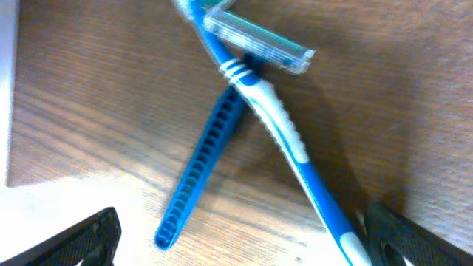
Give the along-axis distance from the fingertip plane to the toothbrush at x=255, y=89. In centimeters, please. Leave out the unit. 2.3
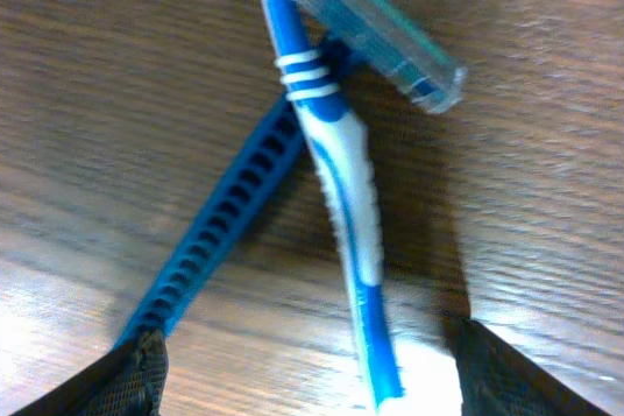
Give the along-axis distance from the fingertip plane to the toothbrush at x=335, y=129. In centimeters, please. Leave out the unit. 0.7
